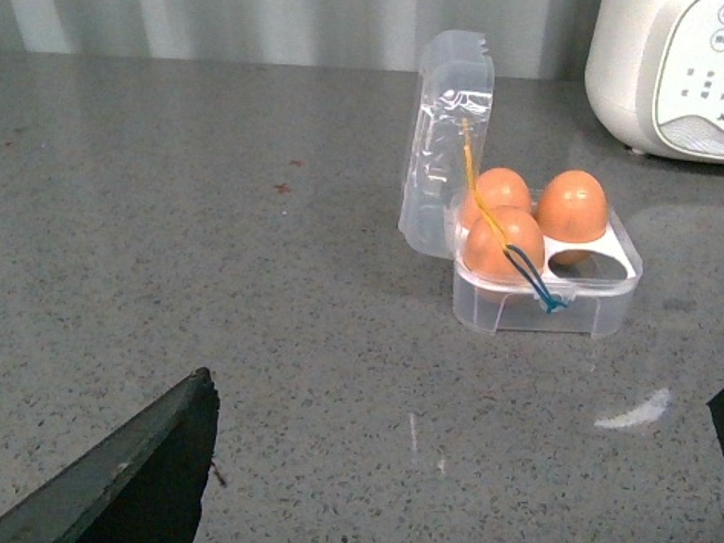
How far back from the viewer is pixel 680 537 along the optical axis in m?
0.224

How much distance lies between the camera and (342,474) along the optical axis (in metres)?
0.251

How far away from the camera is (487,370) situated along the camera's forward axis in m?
0.302

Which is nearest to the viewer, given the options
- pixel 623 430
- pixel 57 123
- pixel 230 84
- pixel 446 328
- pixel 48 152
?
pixel 623 430

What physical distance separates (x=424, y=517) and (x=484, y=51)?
20.9 cm

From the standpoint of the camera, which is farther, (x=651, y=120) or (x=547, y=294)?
(x=651, y=120)

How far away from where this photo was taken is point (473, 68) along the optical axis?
0.266 meters

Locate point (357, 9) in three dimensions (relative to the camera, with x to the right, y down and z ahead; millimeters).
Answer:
(-5, -310, 719)

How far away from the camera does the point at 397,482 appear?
0.812 ft

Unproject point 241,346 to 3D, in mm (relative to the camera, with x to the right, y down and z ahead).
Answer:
(-61, 38, 317)

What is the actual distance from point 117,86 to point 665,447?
639 millimetres

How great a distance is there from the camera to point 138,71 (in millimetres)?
728

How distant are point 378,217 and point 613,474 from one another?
239 millimetres

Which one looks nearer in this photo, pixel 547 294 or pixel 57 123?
pixel 547 294

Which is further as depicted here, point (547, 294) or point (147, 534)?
point (547, 294)

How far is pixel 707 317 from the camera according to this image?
0.339 metres

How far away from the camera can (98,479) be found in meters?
0.075

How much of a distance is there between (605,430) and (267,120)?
445mm

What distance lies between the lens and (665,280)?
37.0 centimetres

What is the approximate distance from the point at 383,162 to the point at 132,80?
0.354 meters

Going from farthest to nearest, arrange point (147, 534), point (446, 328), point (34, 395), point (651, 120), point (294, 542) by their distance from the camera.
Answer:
point (651, 120)
point (446, 328)
point (34, 395)
point (294, 542)
point (147, 534)

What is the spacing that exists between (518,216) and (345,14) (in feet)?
1.658

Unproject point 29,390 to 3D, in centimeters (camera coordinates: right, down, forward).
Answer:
(-15.2, 5.5, 29.3)
